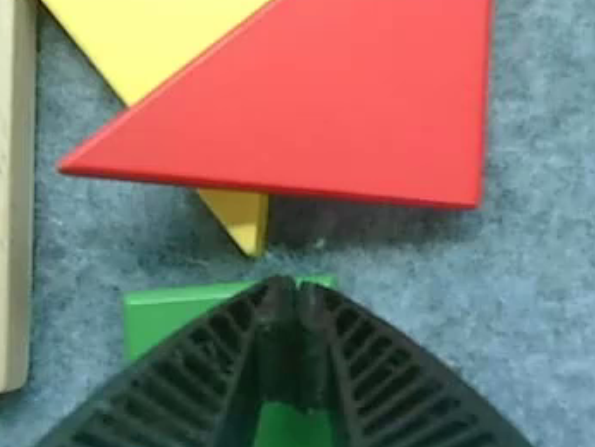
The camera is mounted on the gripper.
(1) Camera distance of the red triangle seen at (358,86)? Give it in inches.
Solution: Close to 5.0 in.
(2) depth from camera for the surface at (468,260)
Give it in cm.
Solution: About 13.4 cm.
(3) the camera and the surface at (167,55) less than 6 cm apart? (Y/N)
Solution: N
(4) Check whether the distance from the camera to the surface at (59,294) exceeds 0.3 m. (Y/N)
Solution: N
